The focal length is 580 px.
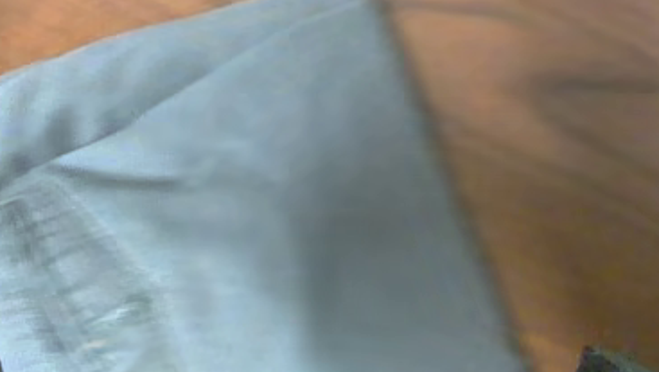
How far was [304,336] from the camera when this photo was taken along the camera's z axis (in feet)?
0.84

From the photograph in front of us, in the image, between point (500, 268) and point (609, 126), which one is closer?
point (500, 268)

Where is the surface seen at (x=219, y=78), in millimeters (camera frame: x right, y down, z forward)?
(-53, -52, 276)

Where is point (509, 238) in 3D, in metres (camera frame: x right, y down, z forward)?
(0.087, 0.025, 0.293)

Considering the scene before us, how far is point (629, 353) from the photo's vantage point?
0.922ft

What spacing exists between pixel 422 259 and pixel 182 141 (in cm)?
12.7

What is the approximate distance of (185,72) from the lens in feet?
0.90

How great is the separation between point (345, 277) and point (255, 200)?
0.183 ft

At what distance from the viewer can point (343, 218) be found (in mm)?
279

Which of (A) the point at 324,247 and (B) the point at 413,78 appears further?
(B) the point at 413,78

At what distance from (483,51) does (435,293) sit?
0.14m

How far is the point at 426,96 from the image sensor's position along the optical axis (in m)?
0.31

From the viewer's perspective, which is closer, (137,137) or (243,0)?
(137,137)

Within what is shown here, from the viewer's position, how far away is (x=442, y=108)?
0.31 m

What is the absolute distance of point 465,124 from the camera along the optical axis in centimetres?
30.9

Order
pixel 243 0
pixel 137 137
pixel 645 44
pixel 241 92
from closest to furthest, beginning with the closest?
pixel 137 137, pixel 241 92, pixel 243 0, pixel 645 44

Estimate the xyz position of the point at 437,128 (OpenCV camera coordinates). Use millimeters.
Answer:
(55, -30, 308)

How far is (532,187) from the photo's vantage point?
0.30m

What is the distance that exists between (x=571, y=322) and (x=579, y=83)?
12.6 cm

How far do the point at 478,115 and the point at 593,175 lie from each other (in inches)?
2.53

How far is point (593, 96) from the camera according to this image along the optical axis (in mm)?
319

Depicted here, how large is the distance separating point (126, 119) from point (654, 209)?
10.27 inches

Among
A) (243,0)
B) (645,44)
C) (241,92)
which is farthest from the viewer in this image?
(645,44)
